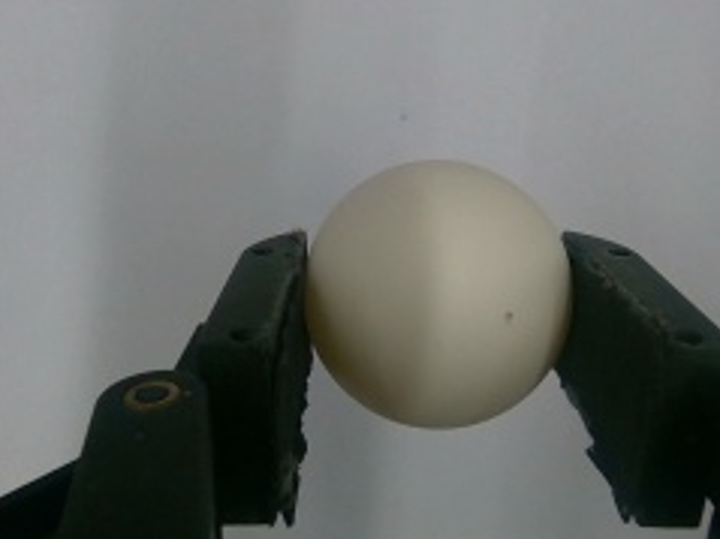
Who's closer to the camera, the spot at 640,37 or the white ball at 438,293?
=> white ball at 438,293
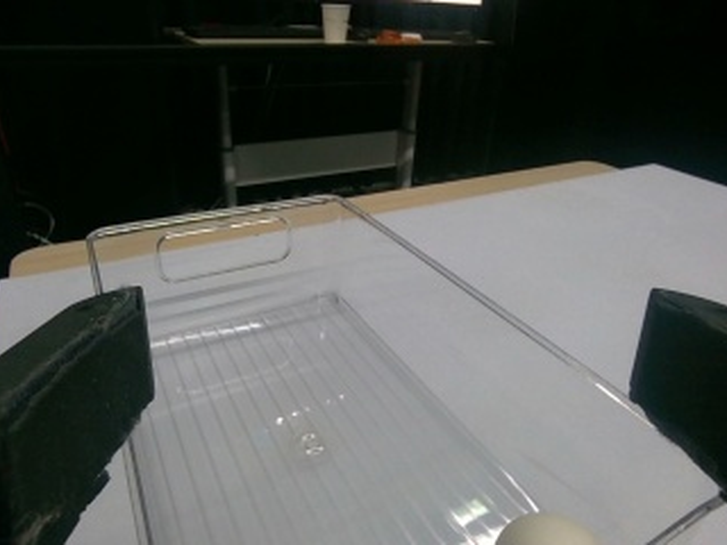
Who's closer to the camera, the spot at 107,157 or the tray at 223,244?
=> tray at 223,244
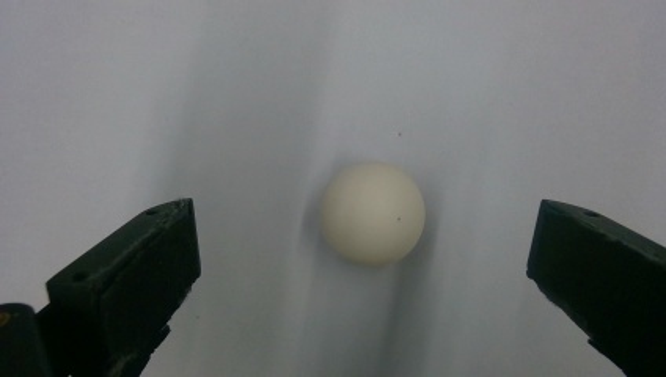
Who's closer to the camera, the small cream ball at 374,214 or the spot at 395,332?
=> small cream ball at 374,214
